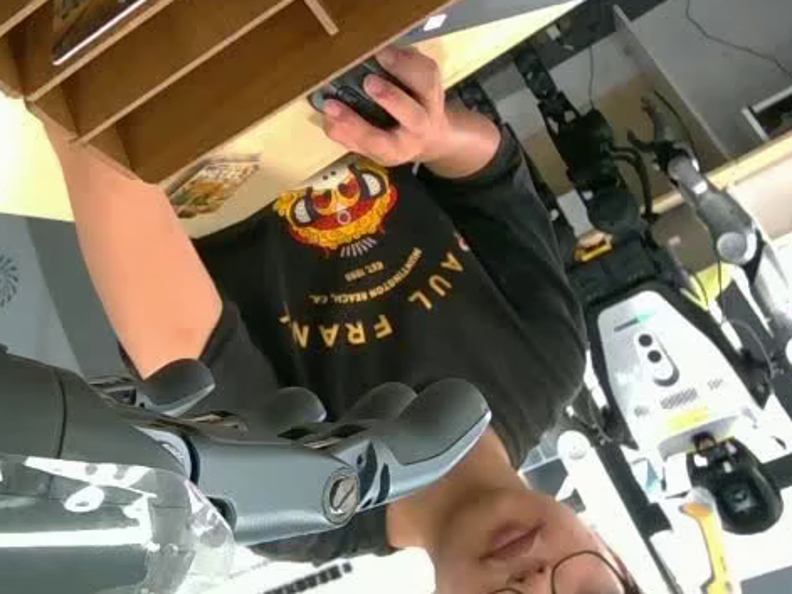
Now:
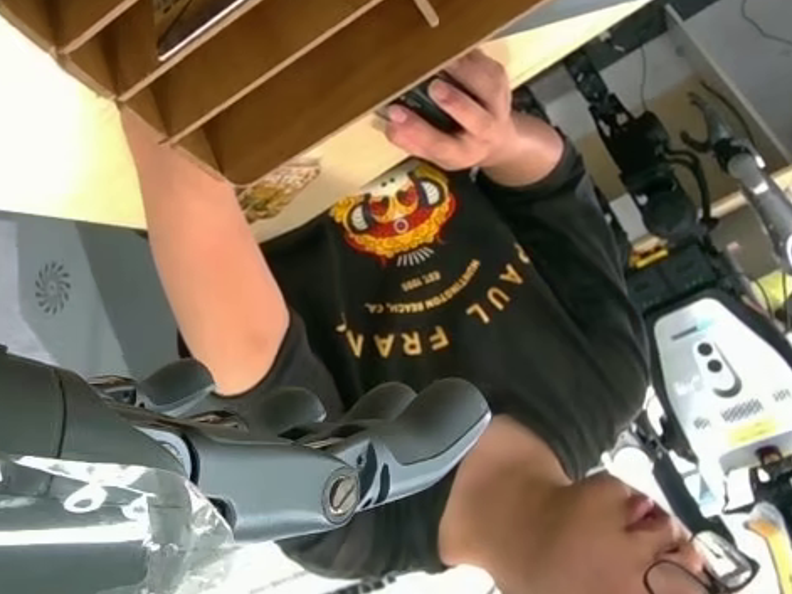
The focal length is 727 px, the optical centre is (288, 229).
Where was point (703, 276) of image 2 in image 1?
[644, 270]
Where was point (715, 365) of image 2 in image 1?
[655, 356]
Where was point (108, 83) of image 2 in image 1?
[16, 84]
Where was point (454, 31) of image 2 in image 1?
[353, 38]
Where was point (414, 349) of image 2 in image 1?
[358, 338]
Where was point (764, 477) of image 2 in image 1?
[700, 462]
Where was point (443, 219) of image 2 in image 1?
[384, 210]
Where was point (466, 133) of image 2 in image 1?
[400, 128]
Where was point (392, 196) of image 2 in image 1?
[334, 189]
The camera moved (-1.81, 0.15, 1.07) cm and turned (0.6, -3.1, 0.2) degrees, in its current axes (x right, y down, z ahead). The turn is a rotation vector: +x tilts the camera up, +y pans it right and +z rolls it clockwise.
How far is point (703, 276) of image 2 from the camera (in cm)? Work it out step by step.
Same point in image 1: (644, 270)
Lens distortion: small
Without the rotation = (644, 270) rotated by (-0.6, 3.1, -0.2) degrees = (695, 278)
Disparity in x = 695 - 703 = -8 px, too small to triangulate
Estimated depth ≈ 176.7 cm
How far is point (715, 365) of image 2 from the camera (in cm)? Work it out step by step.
Same point in image 1: (655, 356)
Lens distortion: small
Without the rotation = (655, 356) rotated by (-0.6, 3.1, -0.2) degrees = (707, 366)
Disparity in x = 707 - 715 = -8 px, too small to triangulate
Estimated depth ≈ 169.9 cm
